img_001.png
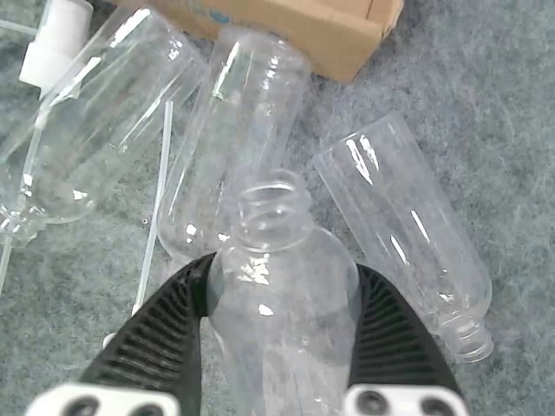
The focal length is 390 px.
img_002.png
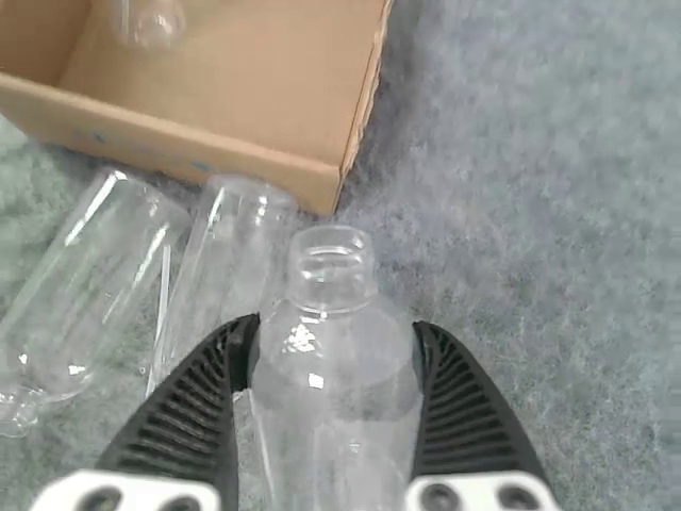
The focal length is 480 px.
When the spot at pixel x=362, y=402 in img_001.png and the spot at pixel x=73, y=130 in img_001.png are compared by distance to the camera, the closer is the spot at pixel x=362, y=402 in img_001.png.
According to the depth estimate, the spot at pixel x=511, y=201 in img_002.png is 24.6cm from the camera.
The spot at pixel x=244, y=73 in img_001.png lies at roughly 17.7cm from the camera.
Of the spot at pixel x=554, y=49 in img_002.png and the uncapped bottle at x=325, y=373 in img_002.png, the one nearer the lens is the uncapped bottle at x=325, y=373 in img_002.png.
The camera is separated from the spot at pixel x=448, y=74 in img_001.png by 19.3cm.
